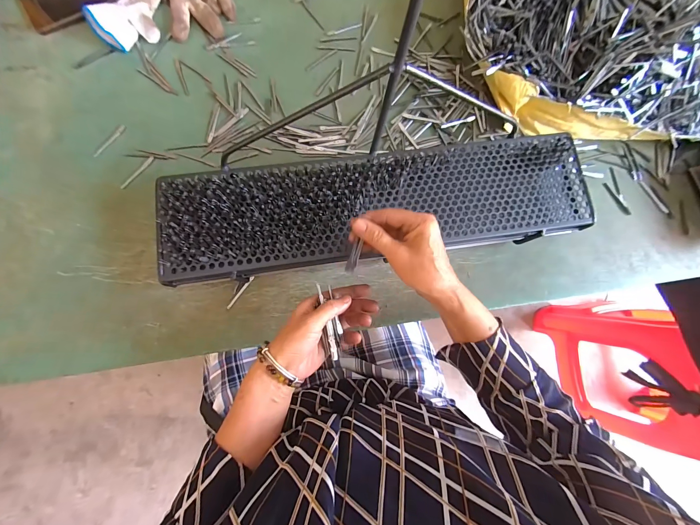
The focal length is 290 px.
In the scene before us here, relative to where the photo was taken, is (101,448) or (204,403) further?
(101,448)

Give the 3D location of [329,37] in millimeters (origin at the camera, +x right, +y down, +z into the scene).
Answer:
(-37, -407, 532)

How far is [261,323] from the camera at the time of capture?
437 millimetres

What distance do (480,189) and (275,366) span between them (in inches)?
14.11

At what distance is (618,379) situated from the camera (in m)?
1.116

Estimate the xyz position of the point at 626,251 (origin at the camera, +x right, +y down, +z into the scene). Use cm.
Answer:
(47.6, -2.0, 50.7)

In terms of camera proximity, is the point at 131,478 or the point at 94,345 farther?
the point at 131,478

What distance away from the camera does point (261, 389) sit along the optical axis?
314 millimetres

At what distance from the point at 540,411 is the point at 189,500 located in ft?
1.167

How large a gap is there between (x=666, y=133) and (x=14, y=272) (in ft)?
3.425

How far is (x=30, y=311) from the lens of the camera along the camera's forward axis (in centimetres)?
41.6

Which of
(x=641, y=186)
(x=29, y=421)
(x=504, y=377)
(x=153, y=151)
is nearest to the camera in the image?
(x=504, y=377)

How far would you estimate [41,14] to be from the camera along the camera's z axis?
48.3 centimetres

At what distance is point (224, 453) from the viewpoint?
29.5 centimetres

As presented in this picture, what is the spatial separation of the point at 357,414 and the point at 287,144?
41.3 cm

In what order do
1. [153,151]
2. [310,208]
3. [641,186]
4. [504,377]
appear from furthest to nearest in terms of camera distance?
[641,186]
[153,151]
[310,208]
[504,377]

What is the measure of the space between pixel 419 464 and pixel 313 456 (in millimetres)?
92

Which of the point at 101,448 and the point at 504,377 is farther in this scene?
the point at 101,448

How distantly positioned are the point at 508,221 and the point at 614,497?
30.9cm

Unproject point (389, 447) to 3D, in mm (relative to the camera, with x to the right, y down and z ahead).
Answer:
(37, 174, 276)

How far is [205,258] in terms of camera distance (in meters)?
0.379

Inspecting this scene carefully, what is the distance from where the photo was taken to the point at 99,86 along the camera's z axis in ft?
1.584

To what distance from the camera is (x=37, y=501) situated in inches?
36.99
